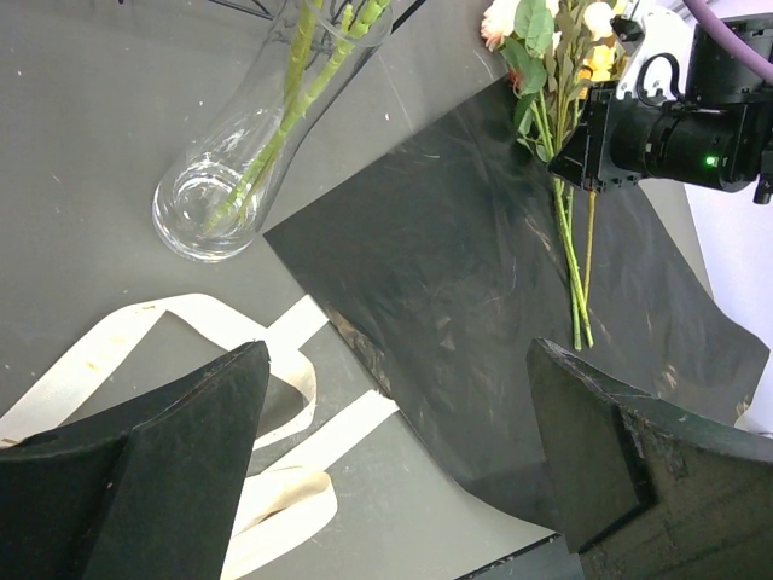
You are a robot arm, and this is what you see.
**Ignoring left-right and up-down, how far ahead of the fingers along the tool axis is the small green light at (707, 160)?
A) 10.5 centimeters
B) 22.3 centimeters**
B) 22.3 centimeters

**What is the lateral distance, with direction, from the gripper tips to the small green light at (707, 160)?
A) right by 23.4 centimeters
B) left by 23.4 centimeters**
A) right by 23.4 centimeters

